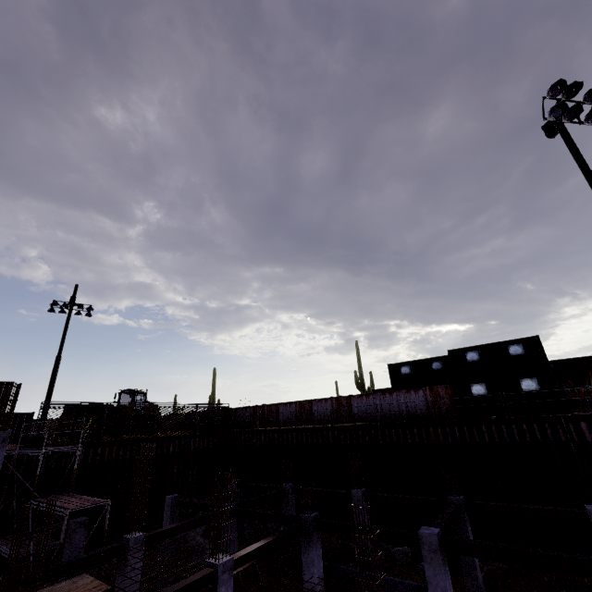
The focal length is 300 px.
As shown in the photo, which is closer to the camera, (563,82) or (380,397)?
(563,82)

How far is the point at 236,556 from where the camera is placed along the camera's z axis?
952cm

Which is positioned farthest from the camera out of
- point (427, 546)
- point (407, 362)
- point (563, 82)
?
point (407, 362)

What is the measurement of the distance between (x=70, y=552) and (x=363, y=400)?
19737mm

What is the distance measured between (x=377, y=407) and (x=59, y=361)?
24.0 metres

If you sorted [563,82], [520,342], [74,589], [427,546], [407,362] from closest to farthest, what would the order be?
1. [74,589]
2. [427,546]
3. [563,82]
4. [520,342]
5. [407,362]

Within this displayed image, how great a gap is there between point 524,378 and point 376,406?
963 cm

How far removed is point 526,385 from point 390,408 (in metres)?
9.09

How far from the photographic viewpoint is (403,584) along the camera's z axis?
1182 cm

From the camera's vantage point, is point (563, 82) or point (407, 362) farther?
point (407, 362)

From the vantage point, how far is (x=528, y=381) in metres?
19.0

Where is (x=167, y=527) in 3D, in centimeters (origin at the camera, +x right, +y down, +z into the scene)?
(-550, 995, 1271)

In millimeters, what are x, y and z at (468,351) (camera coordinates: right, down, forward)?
(13714, 4375, 23531)

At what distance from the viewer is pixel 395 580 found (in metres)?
12.1

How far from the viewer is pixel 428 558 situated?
9.83 metres

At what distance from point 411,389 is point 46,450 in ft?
73.9

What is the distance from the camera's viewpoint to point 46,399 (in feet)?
65.1

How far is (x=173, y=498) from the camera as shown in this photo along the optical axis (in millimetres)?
17781

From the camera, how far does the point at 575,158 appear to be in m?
11.1

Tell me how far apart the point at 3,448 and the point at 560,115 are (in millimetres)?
22152

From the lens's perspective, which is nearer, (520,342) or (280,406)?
(520,342)

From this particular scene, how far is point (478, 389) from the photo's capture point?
20391mm

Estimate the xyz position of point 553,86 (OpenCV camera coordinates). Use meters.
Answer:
(9.33, -7.59, 10.72)
